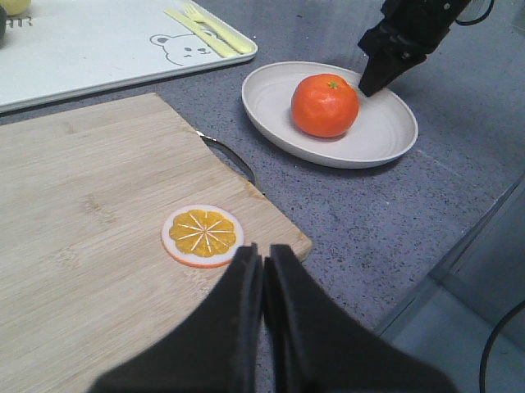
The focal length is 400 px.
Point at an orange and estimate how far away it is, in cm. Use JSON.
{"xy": [325, 102], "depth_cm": 41.4}
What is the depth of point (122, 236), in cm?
28.4
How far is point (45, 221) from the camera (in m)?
0.282
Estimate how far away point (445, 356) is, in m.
1.208
